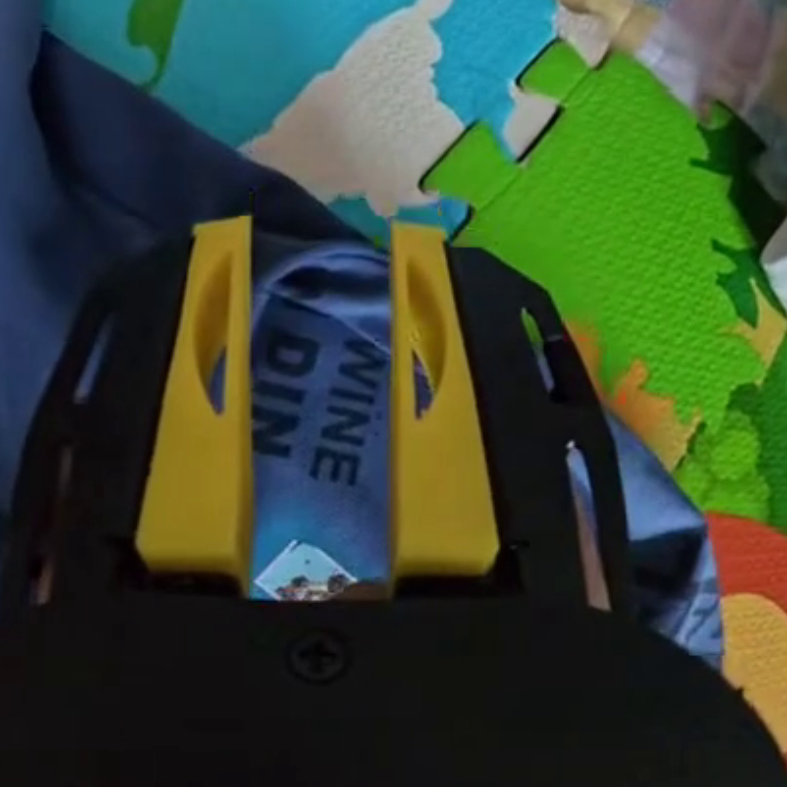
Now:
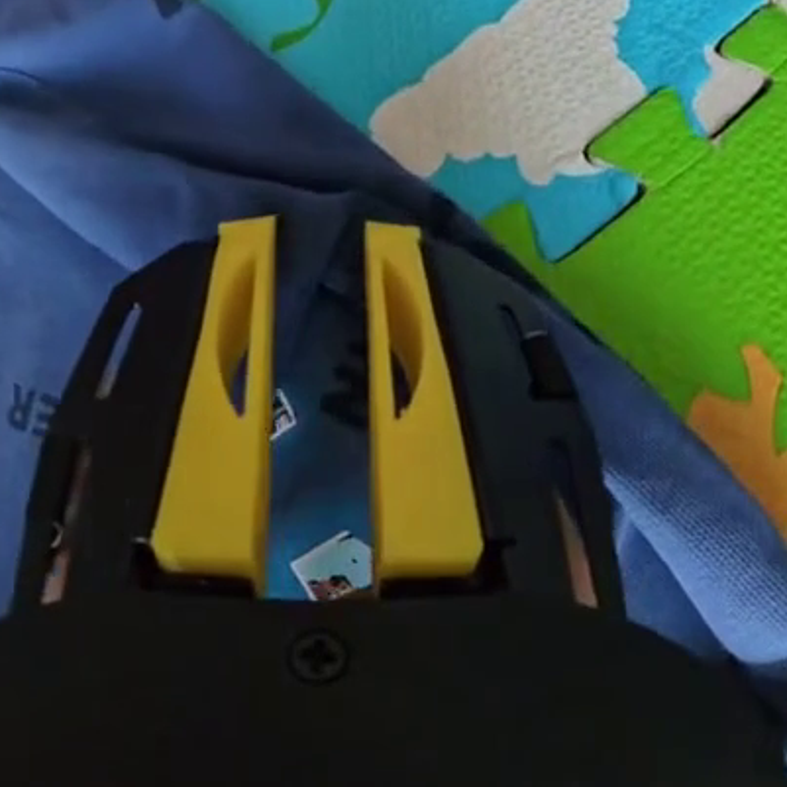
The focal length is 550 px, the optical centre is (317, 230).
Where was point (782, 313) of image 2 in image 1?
[590, 291]
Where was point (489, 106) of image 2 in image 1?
[335, 151]
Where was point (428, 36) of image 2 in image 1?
[270, 88]
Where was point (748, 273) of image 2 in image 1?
[561, 266]
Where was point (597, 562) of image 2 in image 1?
on the gripper
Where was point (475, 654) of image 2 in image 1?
on the gripper
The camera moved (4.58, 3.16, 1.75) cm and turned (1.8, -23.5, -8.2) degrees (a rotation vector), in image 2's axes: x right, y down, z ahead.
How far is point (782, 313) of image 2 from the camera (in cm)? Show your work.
Same point in image 1: (590, 291)
Lens distortion: too large to triangulate
Estimated depth ≈ 15.6 cm
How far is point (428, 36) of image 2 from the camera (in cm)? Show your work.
Same point in image 1: (270, 88)
Lens distortion: too large to triangulate
Estimated depth ≈ 24.4 cm
